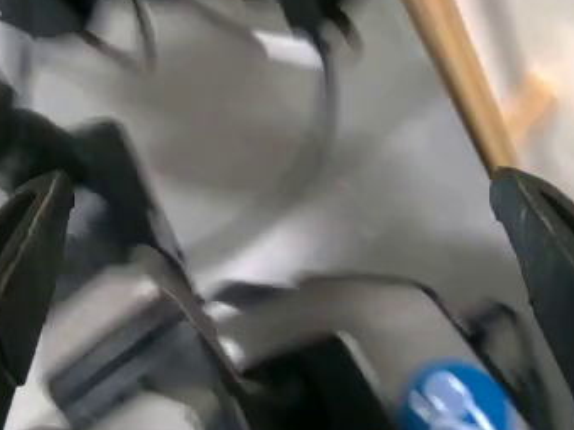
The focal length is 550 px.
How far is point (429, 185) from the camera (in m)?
0.84
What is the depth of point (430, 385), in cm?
49.2
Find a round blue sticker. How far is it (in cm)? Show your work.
Position in the image: (454, 413)
Endpoints: (400, 418), (508, 418)
Size in the image = 508 − 400 = 108 px
Physical size ≈ 9.0 cm
Distance = focal length × physical size / size in the image = 550 × 9.0 / 108 = 45.8 cm
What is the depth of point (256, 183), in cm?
90.2
